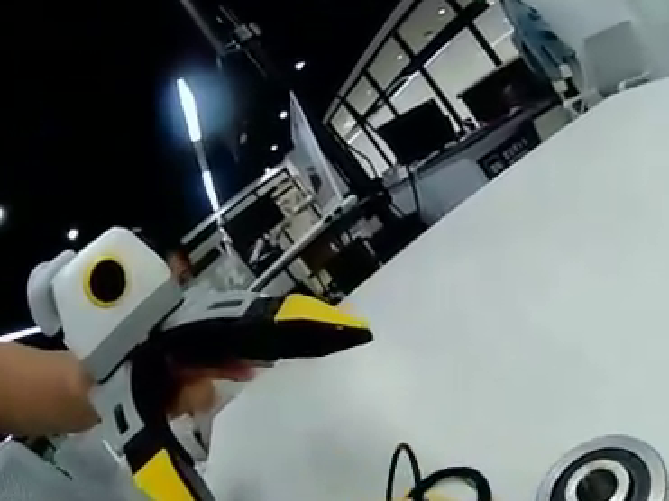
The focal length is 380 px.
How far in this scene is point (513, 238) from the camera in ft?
1.137

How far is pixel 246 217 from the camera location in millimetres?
3572

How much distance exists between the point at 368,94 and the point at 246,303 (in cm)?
501.8

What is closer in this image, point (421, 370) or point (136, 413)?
point (136, 413)

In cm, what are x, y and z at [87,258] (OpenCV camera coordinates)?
(-13.8, -0.3, 18.1)

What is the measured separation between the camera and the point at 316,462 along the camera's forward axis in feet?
0.745

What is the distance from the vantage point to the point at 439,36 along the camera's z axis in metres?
3.480

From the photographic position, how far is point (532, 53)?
6.208 ft

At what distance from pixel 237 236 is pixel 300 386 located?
329.5 cm

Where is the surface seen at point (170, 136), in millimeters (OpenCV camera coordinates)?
(-1716, -1227, 3602)

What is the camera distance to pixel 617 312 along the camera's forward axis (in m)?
0.153

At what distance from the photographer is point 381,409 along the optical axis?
0.234 meters

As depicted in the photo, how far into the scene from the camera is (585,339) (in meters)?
0.155

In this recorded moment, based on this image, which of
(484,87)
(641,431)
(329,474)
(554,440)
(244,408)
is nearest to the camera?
(641,431)

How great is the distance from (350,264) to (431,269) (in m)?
2.950

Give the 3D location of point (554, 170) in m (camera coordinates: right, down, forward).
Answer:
(0.298, -0.125, 0.466)

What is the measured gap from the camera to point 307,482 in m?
0.212

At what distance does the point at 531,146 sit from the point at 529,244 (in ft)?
6.531

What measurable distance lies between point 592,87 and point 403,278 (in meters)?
2.254

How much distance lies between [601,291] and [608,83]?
2.355m

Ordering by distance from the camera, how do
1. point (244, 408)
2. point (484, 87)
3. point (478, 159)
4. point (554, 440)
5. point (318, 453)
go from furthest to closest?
point (484, 87)
point (478, 159)
point (244, 408)
point (318, 453)
point (554, 440)

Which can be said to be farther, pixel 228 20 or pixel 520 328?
pixel 228 20

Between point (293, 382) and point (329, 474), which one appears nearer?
point (329, 474)
